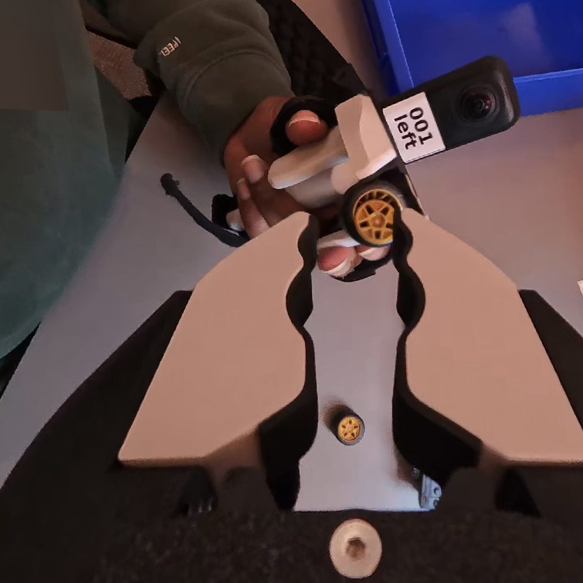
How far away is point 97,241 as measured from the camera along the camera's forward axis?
1.209 feet

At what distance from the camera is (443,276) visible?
95 mm

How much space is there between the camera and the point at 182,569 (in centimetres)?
5.4

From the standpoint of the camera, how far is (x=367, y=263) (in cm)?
20.4

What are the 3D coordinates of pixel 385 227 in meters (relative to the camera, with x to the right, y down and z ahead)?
(0.033, -0.023, 0.144)

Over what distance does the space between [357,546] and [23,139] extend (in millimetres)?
284

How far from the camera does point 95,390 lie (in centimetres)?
8.1

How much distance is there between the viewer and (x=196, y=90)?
0.294m

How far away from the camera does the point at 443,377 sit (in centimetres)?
7.3

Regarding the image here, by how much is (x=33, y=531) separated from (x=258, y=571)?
31 millimetres

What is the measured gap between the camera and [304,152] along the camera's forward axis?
7.55 inches

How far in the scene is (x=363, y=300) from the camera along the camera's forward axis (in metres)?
0.368

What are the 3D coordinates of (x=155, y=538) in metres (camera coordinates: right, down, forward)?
(-0.015, 0.028, 0.057)

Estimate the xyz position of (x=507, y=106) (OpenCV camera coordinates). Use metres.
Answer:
(0.130, -0.111, 0.232)

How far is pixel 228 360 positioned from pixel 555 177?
1.393 ft
